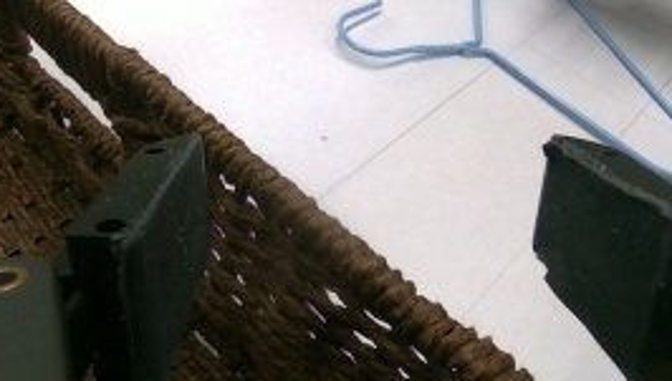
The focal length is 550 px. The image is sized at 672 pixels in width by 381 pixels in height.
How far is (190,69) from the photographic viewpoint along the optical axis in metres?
0.329

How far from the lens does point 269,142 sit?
0.981 ft

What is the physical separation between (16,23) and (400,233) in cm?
18.6

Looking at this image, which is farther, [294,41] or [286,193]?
[294,41]

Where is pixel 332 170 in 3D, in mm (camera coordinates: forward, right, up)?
(292, -2, 10)

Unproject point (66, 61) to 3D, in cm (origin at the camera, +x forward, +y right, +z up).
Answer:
(18.4, -8.9, 4.2)

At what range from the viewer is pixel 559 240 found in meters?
0.106

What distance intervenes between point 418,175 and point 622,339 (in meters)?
0.213

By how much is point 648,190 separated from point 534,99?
28.0 cm

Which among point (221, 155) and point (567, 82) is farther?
point (567, 82)

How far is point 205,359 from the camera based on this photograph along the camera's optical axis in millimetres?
215

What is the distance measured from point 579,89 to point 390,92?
0.129 metres

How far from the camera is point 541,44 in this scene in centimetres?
38.9

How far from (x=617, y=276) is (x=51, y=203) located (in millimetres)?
243

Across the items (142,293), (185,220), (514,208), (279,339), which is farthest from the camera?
(514,208)

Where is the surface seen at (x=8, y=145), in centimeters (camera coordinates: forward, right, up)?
(27.3, -16.2, 2.2)

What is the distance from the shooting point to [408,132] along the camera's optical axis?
1.039 feet

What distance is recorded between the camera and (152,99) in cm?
15.2

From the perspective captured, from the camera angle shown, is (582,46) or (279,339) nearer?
(279,339)

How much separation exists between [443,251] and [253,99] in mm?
139

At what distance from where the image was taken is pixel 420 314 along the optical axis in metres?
0.110

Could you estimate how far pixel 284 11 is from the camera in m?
0.378

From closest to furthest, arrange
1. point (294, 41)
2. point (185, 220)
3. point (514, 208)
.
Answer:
point (185, 220)
point (514, 208)
point (294, 41)
